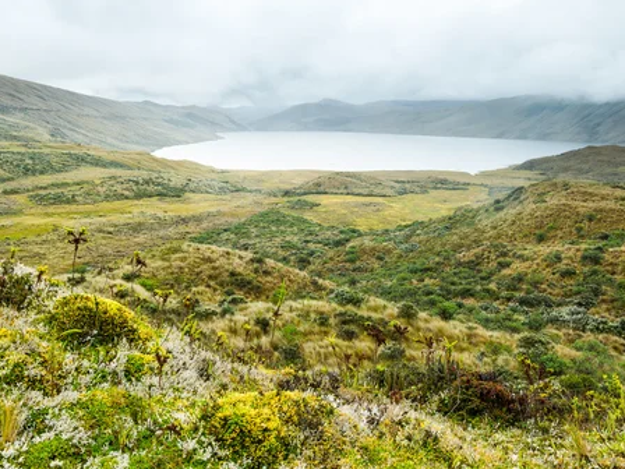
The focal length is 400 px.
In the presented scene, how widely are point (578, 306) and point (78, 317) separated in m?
24.9

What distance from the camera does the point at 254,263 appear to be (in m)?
23.7

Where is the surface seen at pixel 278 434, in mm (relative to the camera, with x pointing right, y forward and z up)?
(-352, 3925, -1982)

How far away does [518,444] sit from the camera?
5377 millimetres

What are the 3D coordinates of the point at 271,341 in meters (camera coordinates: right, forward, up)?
(-1.19, 11.09, -3.00)

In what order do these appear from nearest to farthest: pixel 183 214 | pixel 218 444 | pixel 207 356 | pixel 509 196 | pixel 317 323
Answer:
pixel 218 444, pixel 207 356, pixel 317 323, pixel 509 196, pixel 183 214

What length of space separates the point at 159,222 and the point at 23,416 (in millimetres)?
64093

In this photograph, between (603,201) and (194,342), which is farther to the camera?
(603,201)

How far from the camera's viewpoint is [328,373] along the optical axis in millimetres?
7084

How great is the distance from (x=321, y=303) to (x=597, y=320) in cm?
1311

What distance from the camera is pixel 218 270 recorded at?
22.2 m

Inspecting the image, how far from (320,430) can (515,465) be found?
223cm

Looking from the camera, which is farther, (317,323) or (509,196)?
(509,196)

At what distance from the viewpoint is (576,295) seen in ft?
79.9

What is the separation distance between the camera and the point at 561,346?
49.4 ft

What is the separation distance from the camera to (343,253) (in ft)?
144

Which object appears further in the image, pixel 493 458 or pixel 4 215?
pixel 4 215

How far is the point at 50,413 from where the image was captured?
3391mm

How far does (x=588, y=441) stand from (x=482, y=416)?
59.0 inches

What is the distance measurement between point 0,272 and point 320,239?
155 ft

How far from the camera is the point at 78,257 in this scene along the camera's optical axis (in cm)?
3718

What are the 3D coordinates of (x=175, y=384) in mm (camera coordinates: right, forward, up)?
(-1623, 4540, -1762)

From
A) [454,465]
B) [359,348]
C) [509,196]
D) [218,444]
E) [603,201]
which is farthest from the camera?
[509,196]
